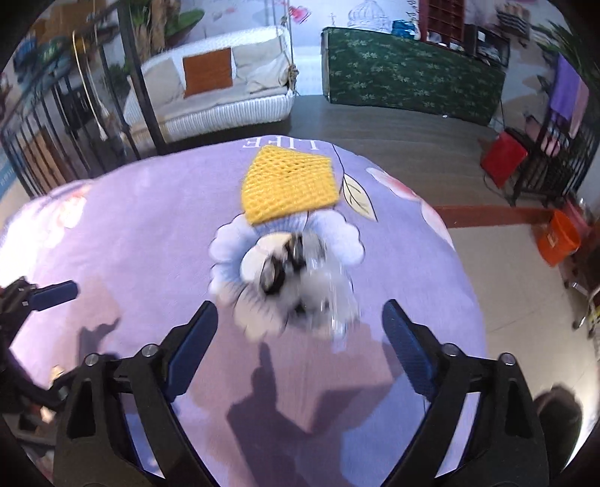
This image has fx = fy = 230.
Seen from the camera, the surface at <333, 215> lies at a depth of 0.216 metres.
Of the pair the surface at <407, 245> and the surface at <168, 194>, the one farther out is the surface at <168, 194>.
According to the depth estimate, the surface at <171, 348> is 0.070 metres from the camera.
